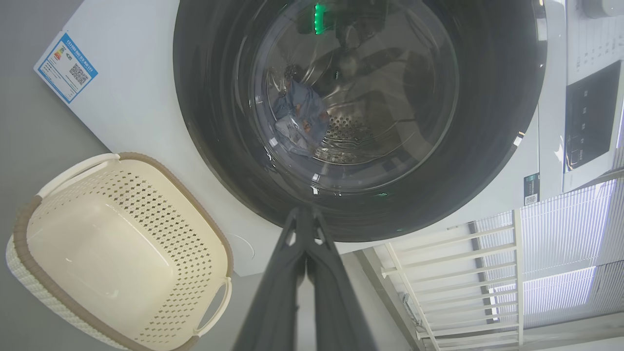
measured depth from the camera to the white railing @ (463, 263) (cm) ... 172.9
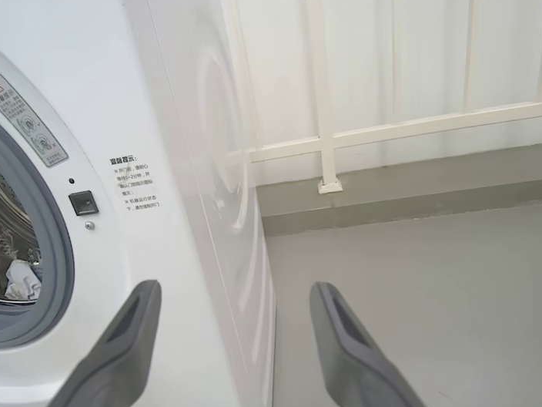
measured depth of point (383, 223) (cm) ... 119.6
